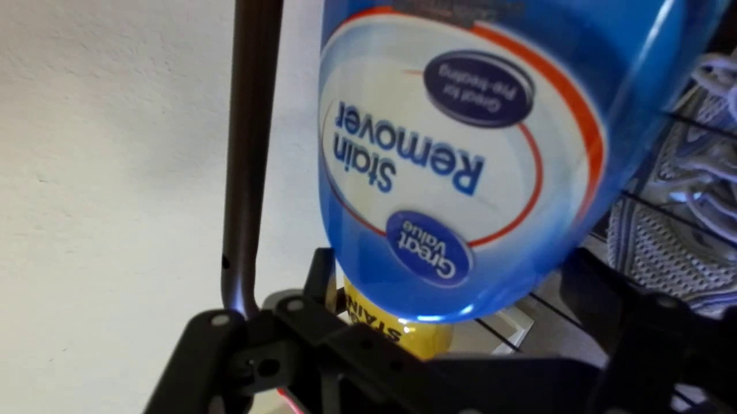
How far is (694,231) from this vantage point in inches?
9.39

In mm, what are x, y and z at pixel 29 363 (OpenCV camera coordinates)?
(-404, 183, 502)

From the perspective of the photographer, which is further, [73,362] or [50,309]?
[73,362]

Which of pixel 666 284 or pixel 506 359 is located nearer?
pixel 506 359

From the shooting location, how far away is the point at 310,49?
53.9 centimetres

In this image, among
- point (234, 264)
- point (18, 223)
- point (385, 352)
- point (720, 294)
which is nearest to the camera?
point (385, 352)

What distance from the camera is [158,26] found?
40.8 centimetres

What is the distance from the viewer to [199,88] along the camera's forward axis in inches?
18.30

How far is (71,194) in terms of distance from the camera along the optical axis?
43.3cm

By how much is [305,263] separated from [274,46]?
0.639 meters

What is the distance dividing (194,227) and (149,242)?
5.6cm

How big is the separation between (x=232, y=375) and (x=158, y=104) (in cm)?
41.8

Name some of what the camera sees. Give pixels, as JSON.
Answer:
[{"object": "blue spray bottle", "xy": [449, 144]}]

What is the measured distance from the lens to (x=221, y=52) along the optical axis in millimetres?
461

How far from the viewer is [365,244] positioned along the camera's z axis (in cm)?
14.0

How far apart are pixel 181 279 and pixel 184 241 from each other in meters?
0.065

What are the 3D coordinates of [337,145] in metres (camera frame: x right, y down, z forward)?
(-0.010, -0.020, 0.130)

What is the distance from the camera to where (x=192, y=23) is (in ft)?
1.399
